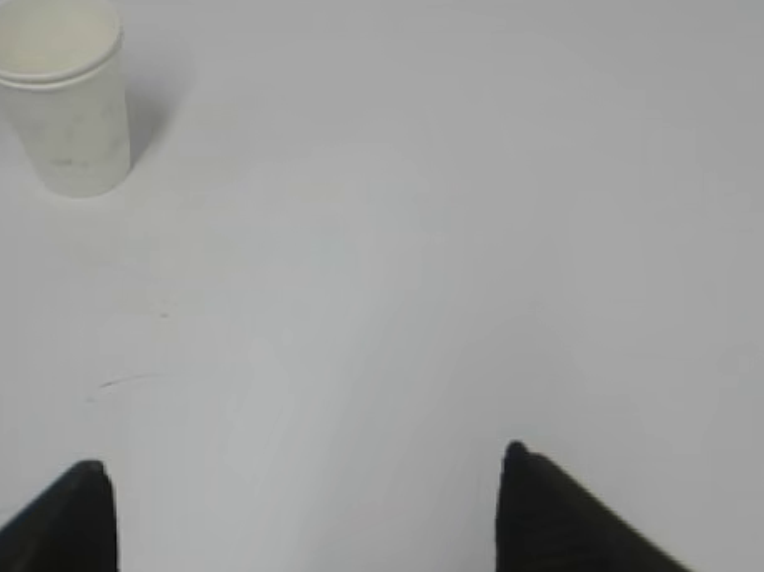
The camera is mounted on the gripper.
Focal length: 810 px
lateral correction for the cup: Left: 112 millimetres
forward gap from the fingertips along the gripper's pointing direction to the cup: 307 millimetres
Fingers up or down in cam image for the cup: Up
